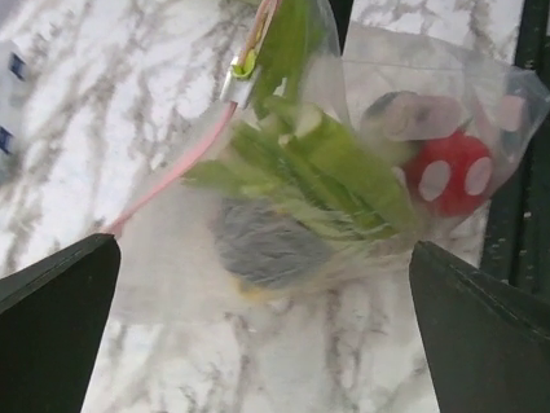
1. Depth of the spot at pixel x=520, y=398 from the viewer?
8 cm.
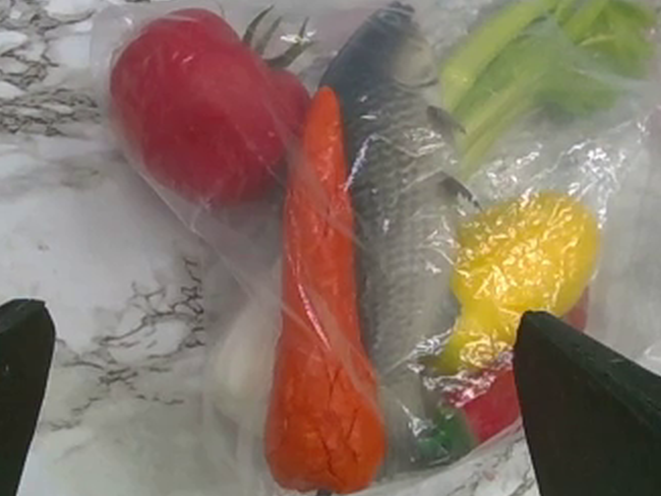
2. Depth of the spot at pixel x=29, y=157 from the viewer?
33 cm.
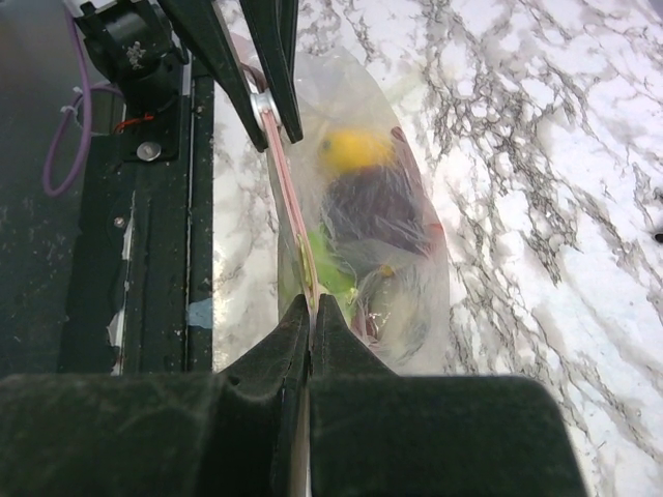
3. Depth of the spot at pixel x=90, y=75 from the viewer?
57 cm.
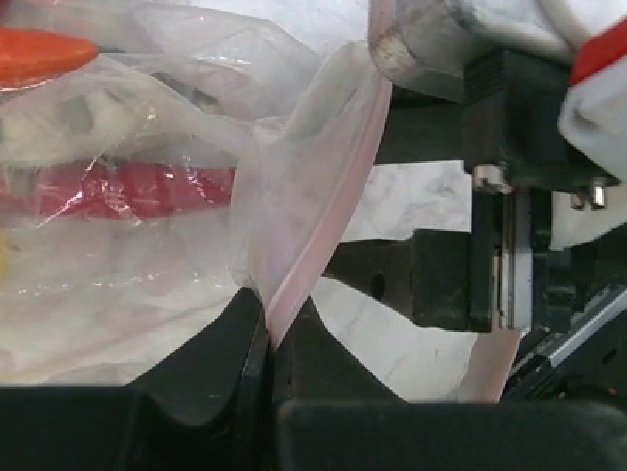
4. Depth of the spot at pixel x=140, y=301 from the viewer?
30 cm.
